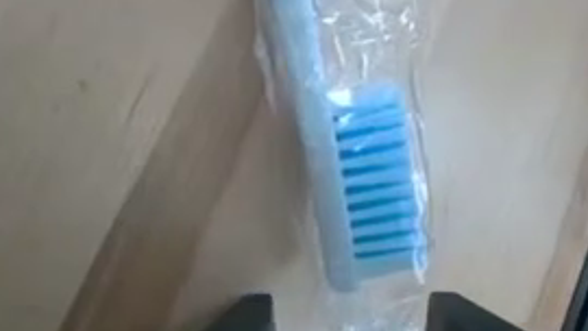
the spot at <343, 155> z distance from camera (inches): 3.8
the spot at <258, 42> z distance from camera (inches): 3.6
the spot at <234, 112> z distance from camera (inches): 3.6
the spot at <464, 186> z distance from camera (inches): 5.3
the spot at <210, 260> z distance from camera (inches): 3.6
